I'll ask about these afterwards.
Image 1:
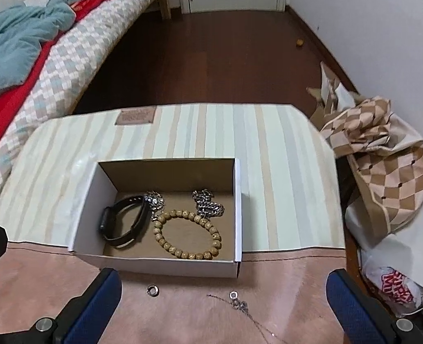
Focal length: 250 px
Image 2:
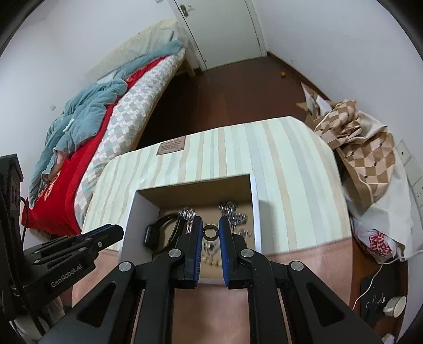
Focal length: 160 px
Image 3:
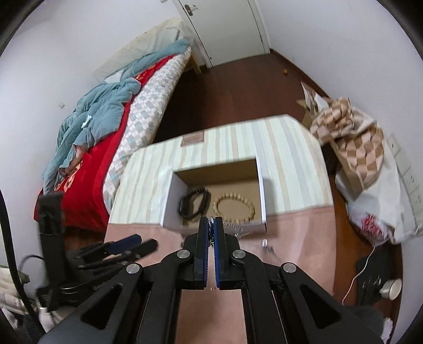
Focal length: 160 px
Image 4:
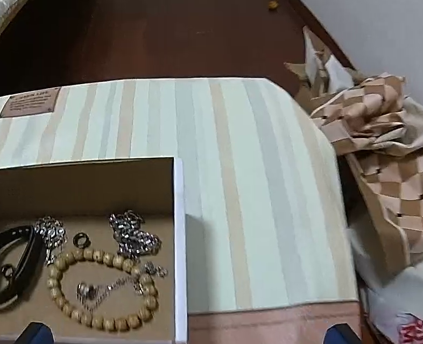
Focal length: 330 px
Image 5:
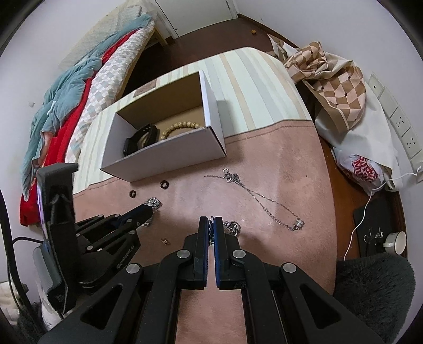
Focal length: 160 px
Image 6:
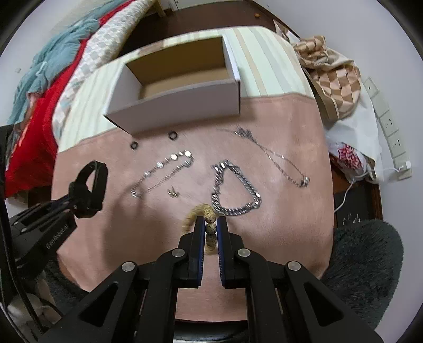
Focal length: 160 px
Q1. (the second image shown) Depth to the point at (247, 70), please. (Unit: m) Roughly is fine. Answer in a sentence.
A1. It's roughly 1.49 metres from the lens.

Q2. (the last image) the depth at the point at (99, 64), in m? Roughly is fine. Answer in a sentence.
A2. The depth is 0.38 metres.

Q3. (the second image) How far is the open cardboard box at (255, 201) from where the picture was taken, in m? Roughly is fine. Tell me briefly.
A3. Around 0.16 metres.

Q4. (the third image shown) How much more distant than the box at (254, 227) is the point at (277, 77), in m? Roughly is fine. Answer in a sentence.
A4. The point at (277, 77) is 1.02 metres farther back.

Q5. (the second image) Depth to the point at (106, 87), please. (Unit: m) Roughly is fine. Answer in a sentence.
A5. I'd say 0.73 metres.

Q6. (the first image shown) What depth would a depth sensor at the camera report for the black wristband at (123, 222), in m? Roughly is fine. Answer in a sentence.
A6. I'd say 0.32 metres.

